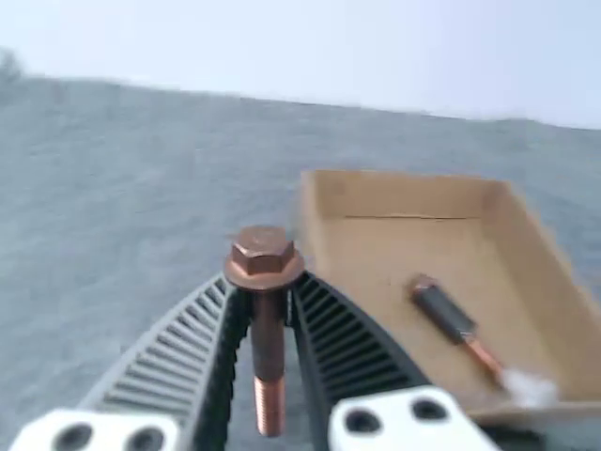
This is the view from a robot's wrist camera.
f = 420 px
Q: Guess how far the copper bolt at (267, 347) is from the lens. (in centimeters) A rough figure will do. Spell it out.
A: thirteen centimetres
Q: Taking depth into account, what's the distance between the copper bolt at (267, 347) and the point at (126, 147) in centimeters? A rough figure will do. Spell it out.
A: twenty-seven centimetres
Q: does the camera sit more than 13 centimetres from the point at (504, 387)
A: yes
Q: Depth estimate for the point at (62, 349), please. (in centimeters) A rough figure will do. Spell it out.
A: twenty-two centimetres
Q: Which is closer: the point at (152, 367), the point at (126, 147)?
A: the point at (152, 367)
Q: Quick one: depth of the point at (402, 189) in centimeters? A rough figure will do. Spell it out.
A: thirty-two centimetres
